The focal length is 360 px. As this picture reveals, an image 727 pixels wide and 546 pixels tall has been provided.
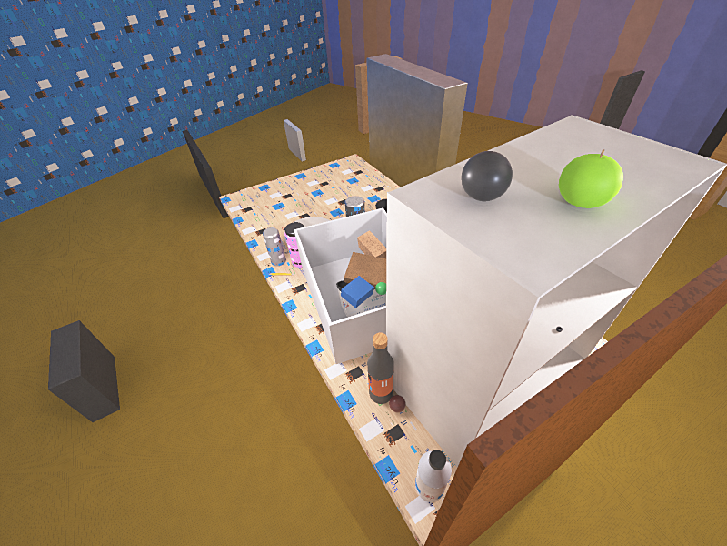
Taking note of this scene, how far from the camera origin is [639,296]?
204.7 centimetres

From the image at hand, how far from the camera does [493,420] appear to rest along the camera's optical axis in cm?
82.7

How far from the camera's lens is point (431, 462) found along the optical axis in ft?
2.057

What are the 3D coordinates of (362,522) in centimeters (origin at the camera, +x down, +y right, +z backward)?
(92.9, -0.5, -132.5)

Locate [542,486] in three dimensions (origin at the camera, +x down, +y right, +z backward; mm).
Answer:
(830, 695, -1385)

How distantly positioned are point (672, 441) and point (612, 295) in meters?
1.268

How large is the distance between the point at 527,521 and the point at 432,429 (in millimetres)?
886

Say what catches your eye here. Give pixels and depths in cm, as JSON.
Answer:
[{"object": "ball", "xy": [397, 403], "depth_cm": 83.2}, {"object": "can", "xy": [274, 247], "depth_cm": 118.1}, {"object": "bottle", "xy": [380, 370], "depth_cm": 77.1}, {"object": "box", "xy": [372, 245], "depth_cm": 109.2}]

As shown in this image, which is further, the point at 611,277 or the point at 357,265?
the point at 357,265

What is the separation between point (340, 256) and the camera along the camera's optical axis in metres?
1.240

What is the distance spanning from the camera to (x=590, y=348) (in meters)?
0.905

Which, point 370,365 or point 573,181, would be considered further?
point 370,365

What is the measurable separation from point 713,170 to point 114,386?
2228 mm

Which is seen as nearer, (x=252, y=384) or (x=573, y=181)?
(x=573, y=181)

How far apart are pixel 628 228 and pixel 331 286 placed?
843mm

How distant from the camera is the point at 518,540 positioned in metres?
1.269

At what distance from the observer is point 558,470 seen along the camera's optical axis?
1422 millimetres

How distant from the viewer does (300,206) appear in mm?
1509
